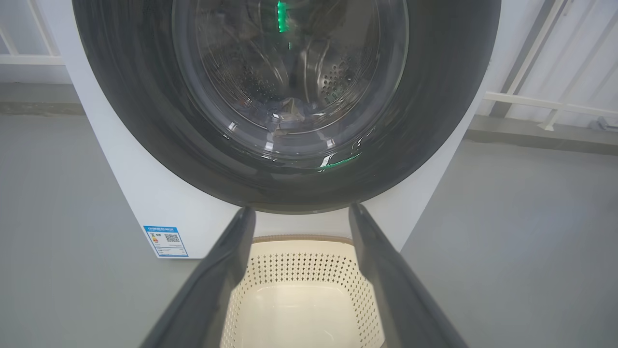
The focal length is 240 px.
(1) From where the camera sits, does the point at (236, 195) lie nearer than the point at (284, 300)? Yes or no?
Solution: Yes.
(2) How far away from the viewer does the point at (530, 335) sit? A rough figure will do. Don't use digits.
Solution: Forty-six centimetres.
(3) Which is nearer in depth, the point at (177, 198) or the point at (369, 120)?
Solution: The point at (369, 120).
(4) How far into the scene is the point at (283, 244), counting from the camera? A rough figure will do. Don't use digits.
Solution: Forty-six centimetres.
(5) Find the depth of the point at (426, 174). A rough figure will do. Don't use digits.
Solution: Forty-two centimetres.
